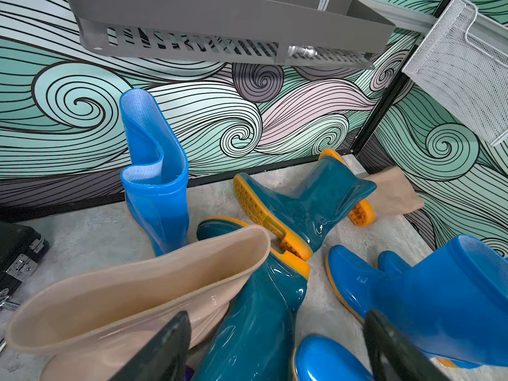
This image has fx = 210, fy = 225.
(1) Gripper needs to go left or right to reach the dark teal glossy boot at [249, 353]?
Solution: Left
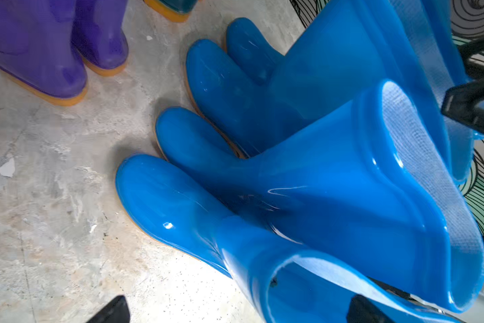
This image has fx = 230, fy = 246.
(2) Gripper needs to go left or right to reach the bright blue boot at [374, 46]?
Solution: Right
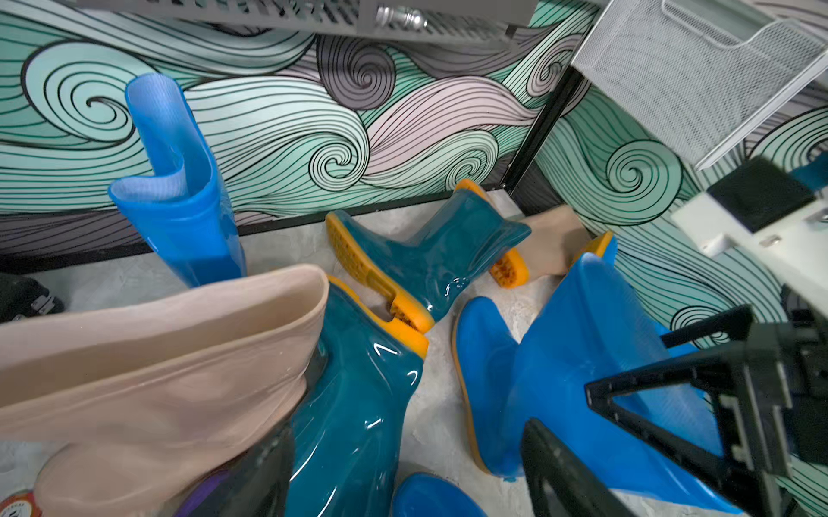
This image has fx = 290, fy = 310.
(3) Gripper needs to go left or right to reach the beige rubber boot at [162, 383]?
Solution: Left
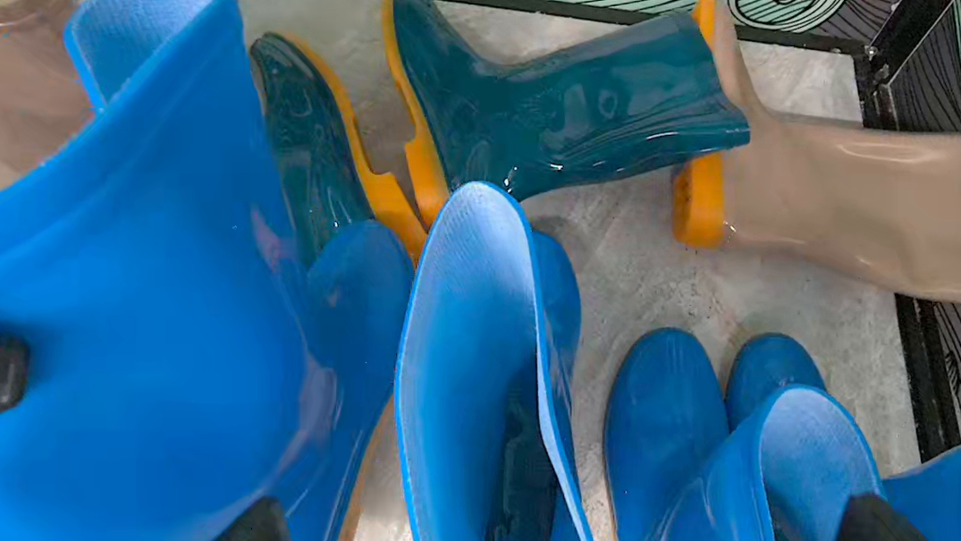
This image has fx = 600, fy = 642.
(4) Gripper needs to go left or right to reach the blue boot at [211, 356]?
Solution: Left
